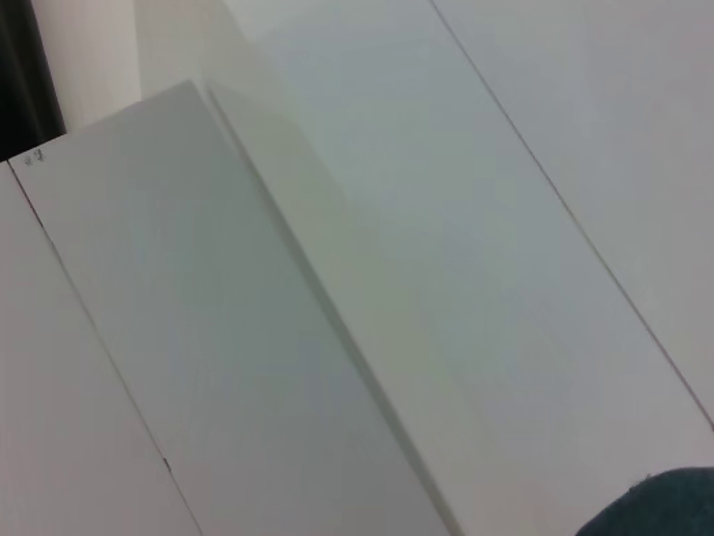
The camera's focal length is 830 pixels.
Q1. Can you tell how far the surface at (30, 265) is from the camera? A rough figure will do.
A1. 142 cm.

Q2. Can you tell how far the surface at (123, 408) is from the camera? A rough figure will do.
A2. 137 cm.

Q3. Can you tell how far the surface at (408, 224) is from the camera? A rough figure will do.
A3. 92 cm.

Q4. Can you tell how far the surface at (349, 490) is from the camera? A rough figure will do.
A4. 136 cm.

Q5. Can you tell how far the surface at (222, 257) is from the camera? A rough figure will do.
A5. 145 cm.

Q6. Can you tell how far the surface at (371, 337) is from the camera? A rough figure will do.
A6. 124 cm.

